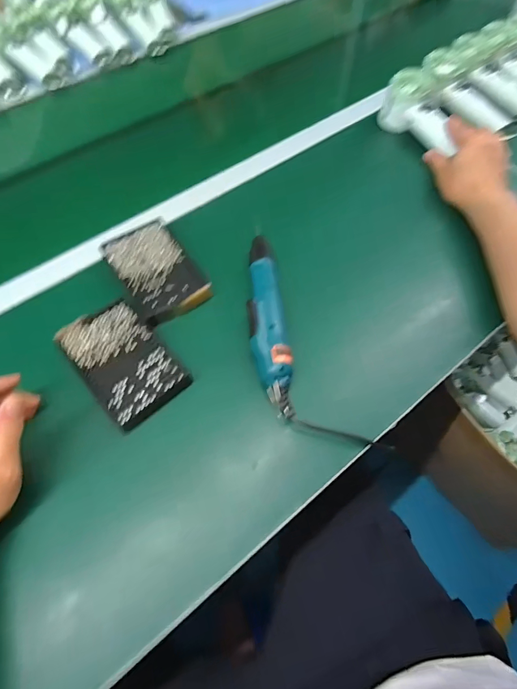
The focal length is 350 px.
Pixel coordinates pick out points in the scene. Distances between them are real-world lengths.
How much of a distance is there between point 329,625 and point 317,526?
119 mm

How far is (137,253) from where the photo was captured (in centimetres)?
46.3

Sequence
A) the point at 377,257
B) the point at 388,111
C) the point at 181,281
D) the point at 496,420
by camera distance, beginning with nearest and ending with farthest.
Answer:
the point at 181,281 < the point at 377,257 < the point at 388,111 < the point at 496,420

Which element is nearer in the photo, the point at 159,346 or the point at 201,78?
the point at 159,346

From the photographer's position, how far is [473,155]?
463 mm

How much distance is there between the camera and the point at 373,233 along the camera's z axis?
1.607 feet

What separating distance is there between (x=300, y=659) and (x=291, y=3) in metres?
1.375

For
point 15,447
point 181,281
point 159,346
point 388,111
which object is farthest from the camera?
point 388,111

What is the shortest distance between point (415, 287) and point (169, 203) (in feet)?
1.258

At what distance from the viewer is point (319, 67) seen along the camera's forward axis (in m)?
1.106

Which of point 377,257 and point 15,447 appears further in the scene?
point 377,257

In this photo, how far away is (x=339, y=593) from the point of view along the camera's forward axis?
49.7 cm

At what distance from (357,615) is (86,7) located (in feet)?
3.930

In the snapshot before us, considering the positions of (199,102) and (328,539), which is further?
(199,102)

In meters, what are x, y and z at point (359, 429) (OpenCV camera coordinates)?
(0.151, 0.126, 0.529)

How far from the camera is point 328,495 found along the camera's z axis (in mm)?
542

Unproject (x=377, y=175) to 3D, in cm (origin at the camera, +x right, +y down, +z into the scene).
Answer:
(16.5, -23.5, 49.4)

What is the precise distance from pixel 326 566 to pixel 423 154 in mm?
641

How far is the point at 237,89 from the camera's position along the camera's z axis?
109.3 centimetres

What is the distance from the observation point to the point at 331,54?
3.566ft

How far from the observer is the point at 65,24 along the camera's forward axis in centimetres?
71.7

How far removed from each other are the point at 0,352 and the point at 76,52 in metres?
0.670

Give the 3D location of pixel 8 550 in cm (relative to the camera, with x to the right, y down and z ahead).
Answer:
(-22.3, 18.4, 31.6)
